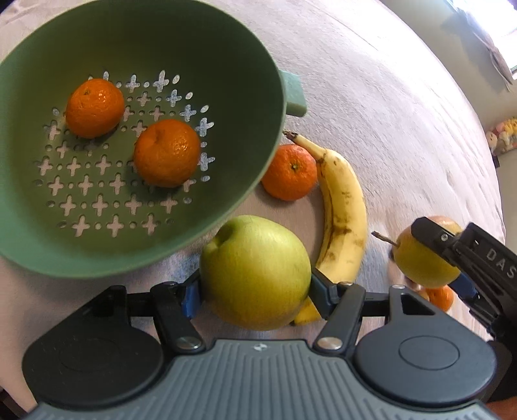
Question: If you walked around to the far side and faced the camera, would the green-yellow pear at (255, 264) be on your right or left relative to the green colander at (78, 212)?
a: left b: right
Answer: a

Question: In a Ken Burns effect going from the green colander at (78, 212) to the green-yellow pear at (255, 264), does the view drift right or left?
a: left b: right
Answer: b

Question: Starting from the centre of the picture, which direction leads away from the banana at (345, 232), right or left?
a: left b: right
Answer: a

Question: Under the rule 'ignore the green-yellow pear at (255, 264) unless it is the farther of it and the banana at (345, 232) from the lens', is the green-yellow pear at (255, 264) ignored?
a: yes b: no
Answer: a

